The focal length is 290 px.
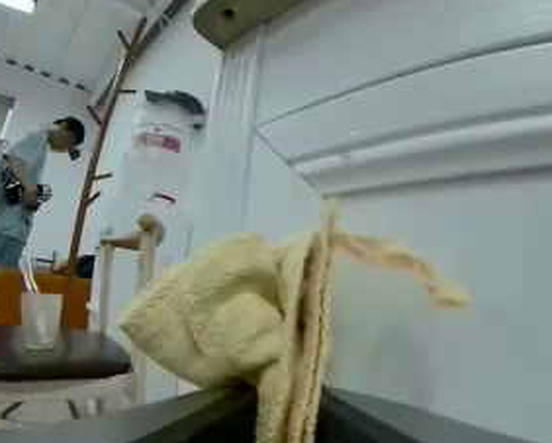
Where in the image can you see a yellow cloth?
(251, 355)

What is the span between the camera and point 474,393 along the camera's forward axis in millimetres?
76

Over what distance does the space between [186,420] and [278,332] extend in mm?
41

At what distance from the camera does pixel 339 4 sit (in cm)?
15.0

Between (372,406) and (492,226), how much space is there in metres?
0.07

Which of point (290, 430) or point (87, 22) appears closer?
point (290, 430)

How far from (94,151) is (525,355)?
1291 millimetres

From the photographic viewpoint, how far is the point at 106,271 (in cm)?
74.2

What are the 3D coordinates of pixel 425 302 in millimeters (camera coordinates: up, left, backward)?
(-28, -53, -95)

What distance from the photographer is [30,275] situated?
48.7 centimetres

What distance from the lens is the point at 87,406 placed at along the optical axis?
0.97m

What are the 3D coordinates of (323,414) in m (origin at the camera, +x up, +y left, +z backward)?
(-0.063, -0.015, -0.084)

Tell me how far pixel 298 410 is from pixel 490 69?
0.460 feet

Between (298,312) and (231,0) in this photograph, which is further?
(231,0)

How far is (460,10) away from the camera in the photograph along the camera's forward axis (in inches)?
3.98

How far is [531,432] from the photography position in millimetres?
61

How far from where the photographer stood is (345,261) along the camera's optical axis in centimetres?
12.0

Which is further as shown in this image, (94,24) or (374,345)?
(94,24)
